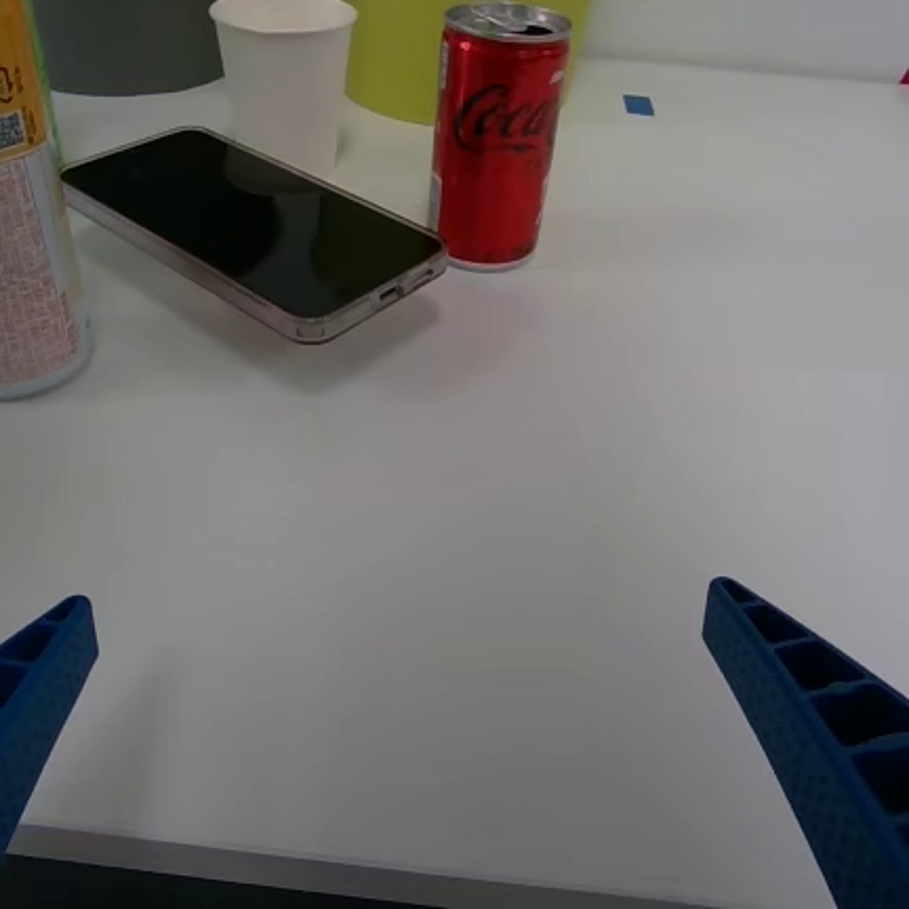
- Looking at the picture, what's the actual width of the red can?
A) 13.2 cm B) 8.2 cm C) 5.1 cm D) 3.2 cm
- C
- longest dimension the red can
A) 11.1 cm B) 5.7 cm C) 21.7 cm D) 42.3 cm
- A
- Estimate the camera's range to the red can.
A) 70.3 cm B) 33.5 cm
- B
